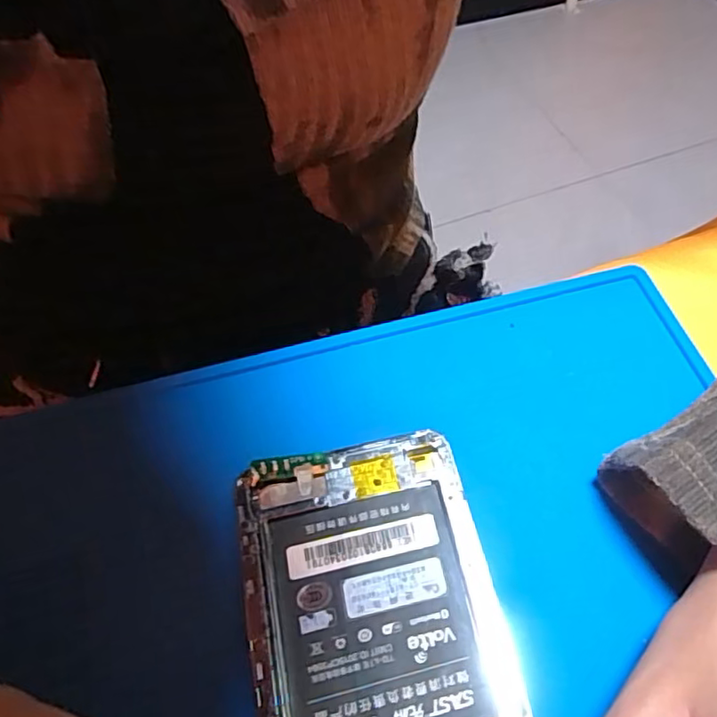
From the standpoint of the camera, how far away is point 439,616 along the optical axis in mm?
161

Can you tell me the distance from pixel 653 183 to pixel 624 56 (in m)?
0.555

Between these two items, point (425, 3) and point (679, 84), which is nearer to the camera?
point (425, 3)

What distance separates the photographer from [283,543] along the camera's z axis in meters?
0.181

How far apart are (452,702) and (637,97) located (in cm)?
202.5

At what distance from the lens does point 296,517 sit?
18.6cm

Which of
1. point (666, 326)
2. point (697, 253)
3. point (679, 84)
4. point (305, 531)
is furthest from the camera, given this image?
point (679, 84)

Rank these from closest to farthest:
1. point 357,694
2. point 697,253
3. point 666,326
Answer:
point 357,694, point 666,326, point 697,253

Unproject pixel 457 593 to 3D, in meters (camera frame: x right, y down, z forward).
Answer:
(0.029, 0.070, 0.163)

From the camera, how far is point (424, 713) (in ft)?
0.476

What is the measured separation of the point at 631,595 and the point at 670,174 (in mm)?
1699

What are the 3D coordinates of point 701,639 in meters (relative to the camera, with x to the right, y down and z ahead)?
(0.081, 0.067, 0.119)

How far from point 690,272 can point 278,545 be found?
20.5 centimetres

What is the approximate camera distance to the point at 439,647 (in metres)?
0.155

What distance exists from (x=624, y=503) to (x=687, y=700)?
0.073 meters

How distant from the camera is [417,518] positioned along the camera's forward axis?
0.180 m

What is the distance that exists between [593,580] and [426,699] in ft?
0.220

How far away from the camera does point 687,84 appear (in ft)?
5.703

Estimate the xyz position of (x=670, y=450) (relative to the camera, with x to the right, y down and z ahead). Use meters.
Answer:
(0.091, 0.027, 0.157)

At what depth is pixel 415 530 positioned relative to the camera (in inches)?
6.99

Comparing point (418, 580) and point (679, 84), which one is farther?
point (679, 84)

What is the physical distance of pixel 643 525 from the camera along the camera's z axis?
170mm
